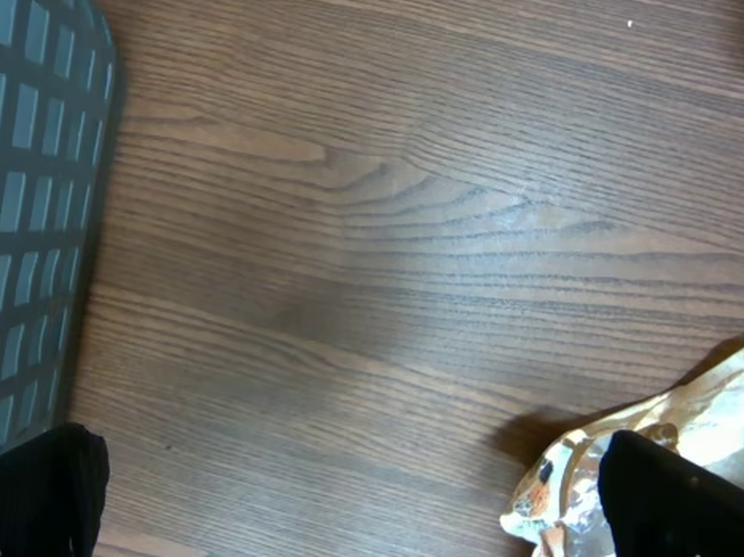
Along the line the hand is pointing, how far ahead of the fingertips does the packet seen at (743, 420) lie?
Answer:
about 17.9 cm
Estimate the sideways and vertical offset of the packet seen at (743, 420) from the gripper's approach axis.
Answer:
right: 25.1 cm, then down: 15.4 cm
